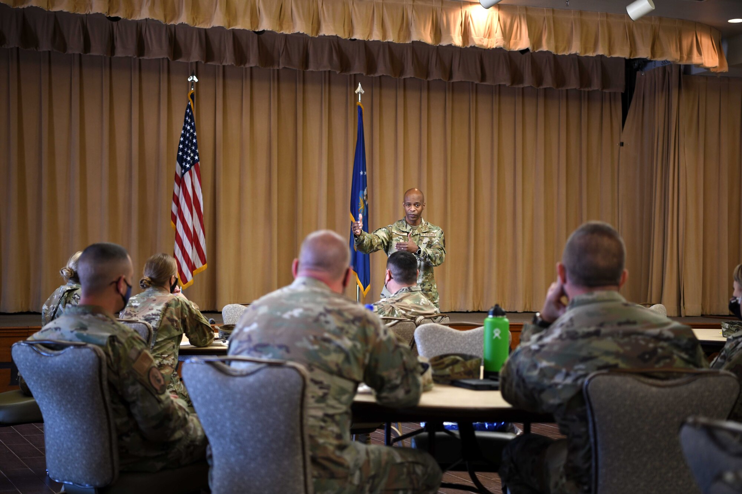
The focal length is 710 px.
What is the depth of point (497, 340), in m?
2.66
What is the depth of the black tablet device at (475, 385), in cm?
248.8
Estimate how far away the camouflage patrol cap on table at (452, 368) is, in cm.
262.7
